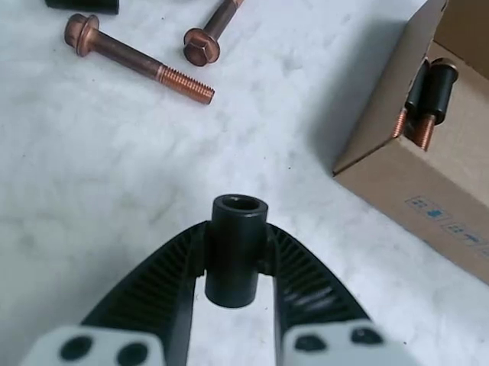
(1) Do you know how wide the upright black sleeve located at (238, 247) is?
Solution: 0.020 meters.
(2) Depth of the upright black sleeve located at (238, 247) from the viewer?
Solution: 0.115 meters.
(3) What is the length of the upright black sleeve located at (238, 247) at its widest or tallest, whichever is longer?
Solution: 0.041 meters.
